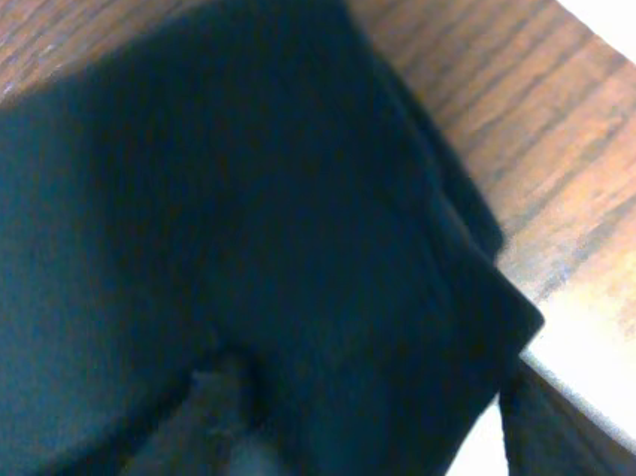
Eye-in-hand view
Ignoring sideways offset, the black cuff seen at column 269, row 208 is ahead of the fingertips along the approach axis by 0.011 m.
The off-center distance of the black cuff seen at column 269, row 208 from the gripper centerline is 0.019 m to the left.
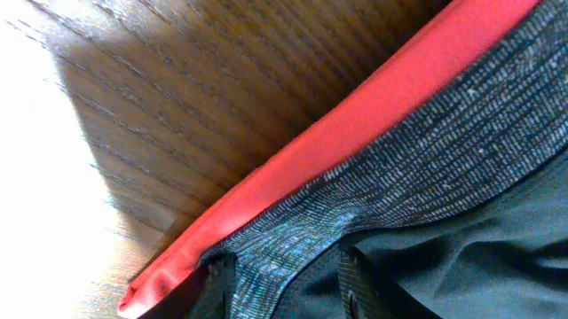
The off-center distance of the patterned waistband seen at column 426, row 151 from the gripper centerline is 0.039 m to the right.
